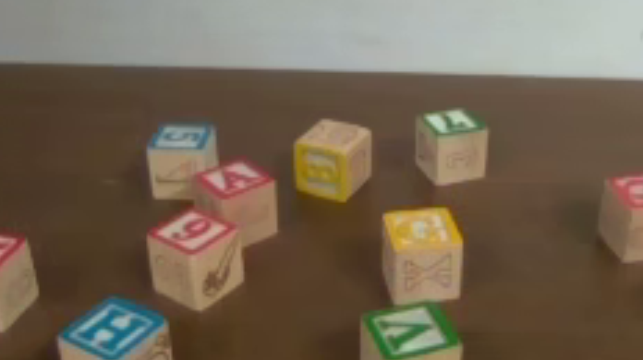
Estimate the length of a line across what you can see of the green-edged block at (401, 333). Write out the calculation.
Actual size ≈ 3.1 cm
Edge pixels: (372, 339), (451, 323)
Apparent size = √((451 − 372)² + (339 − 323)²) = 81 px
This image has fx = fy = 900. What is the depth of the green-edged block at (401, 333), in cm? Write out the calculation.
Distance from the camera = focal length × actual size / apparent size = 900 × 3.1 / 81 = 34.4 cm
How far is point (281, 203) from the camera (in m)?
0.485
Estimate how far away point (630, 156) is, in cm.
53.2
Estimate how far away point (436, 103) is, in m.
0.592
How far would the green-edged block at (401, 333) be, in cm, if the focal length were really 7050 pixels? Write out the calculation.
Distance from the camera = focal length × actual size / apparent size = 7050 × 3.1 / 81 = 269.8 cm
